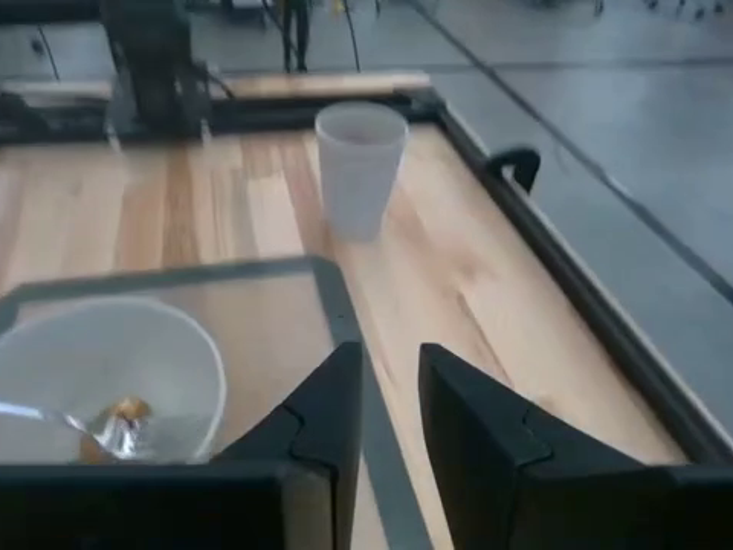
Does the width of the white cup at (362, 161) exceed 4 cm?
Yes
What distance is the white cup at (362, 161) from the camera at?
It's about 42.6 cm away.
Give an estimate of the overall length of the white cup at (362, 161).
Maybe 13.0 cm.
